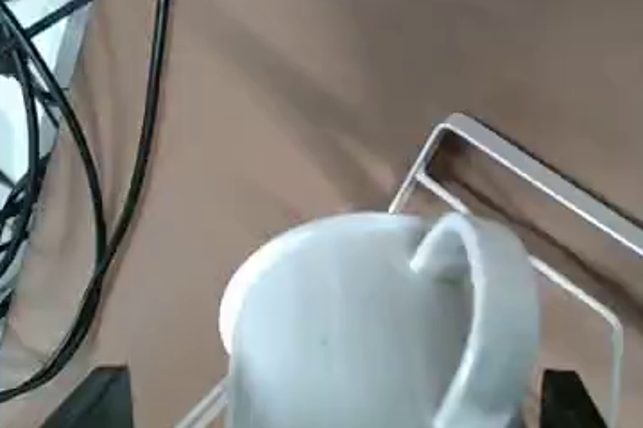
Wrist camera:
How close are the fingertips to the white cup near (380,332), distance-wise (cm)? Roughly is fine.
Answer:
Around 2 cm, I'd say.
